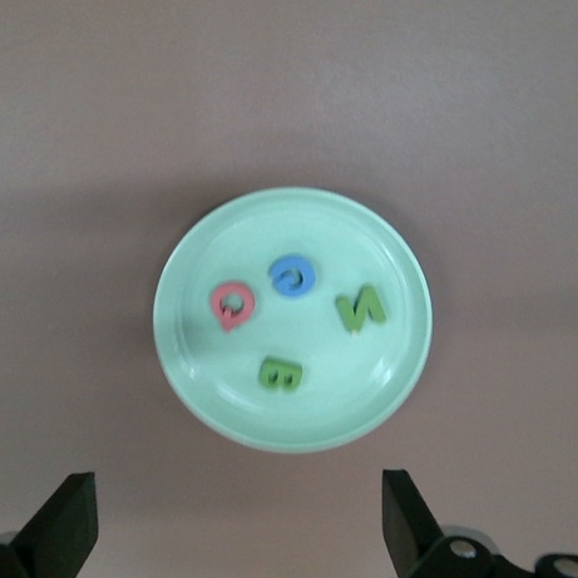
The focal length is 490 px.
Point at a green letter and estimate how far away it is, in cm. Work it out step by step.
Location: (366, 306)
Edges: (341, 317), (379, 302)
Span in pixels = √((379 − 341)² + (317 − 302)²) = 41 px
Actual span ≈ 2.9 cm
Distance = focal length × actual span / span in pixels = 490 × 2.9 / 41 = 34.7 cm
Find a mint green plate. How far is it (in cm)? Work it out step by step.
Location: (359, 376)
Edges: (153, 320), (431, 320)
Span in pixels = 431 − 153 = 278 px
Actual span ≈ 19.7 cm
Distance = focal length × actual span / span in pixels = 490 × 19.7 / 278 = 34.7 cm
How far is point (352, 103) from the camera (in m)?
0.323
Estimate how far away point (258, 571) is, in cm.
44.2
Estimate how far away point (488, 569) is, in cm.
9.7
